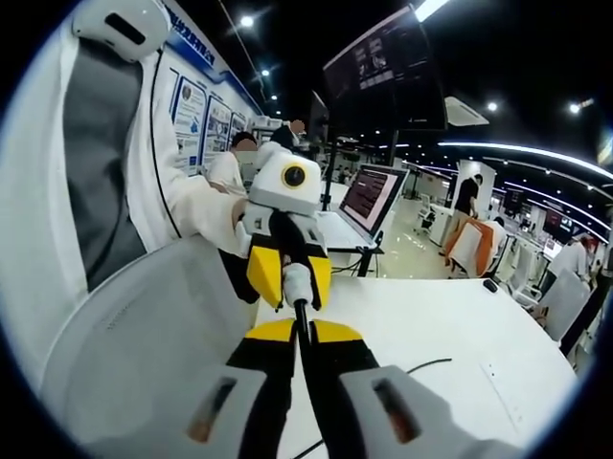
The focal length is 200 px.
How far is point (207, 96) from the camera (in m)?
2.03
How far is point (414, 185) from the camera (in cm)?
469.2
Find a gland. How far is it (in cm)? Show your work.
Position in the image: (295, 283)
Edges: (283, 286), (311, 283)
Size in pixels = √((311 − 283)² + (286 − 283)²) = 28 px
Actual size ≈ 2.0 cm
Distance = focal length × actual size ÷ size in pixels = 200 × 2.0 ÷ 28 = 14.3 cm
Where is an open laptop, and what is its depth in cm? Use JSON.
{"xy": [369, 196], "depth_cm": 67.2}
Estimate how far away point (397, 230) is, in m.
3.99
